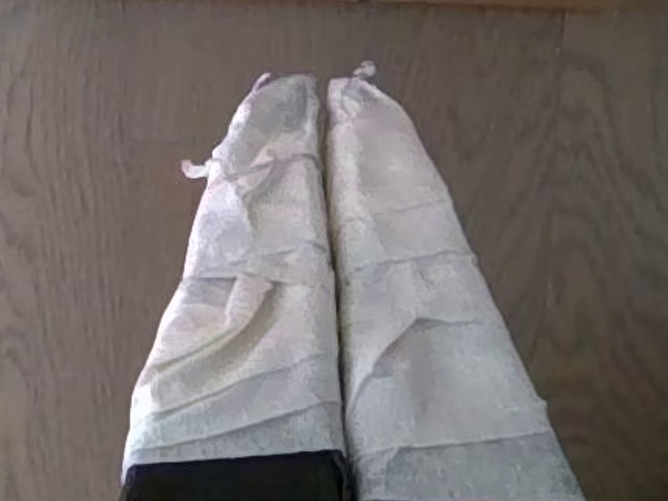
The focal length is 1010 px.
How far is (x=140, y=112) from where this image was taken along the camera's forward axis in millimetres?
606

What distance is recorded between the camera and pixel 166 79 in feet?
1.988

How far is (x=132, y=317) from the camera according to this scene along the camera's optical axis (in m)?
0.613

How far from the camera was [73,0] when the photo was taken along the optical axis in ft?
1.961

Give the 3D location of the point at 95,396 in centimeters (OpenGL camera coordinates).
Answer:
(-14.8, -8.9, -61.3)

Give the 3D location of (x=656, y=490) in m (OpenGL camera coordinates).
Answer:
(0.192, -0.143, -0.647)

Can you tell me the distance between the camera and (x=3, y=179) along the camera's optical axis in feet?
1.971

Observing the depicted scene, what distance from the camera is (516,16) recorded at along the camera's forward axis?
622 millimetres

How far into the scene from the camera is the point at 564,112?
2.063ft

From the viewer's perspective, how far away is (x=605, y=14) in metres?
0.627

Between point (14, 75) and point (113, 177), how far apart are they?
0.292ft

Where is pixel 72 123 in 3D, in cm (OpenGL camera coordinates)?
(-16.2, 7.9, -60.2)

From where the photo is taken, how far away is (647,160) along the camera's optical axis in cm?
63.5
